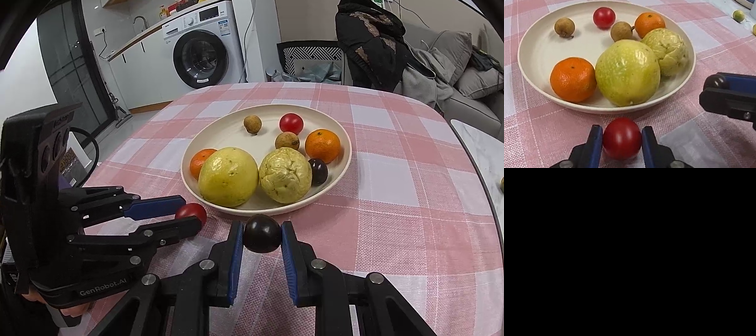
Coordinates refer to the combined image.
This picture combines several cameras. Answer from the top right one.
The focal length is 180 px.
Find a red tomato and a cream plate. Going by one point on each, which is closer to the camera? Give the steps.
Red tomato: at (604, 17), depth ≈ 22.5 cm
Cream plate: at (532, 53), depth ≈ 18.5 cm
Comparison: 18.5 < 22.5
Closer to the camera: cream plate
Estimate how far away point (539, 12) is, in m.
0.28
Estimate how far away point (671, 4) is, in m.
0.34
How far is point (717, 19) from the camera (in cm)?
32.7
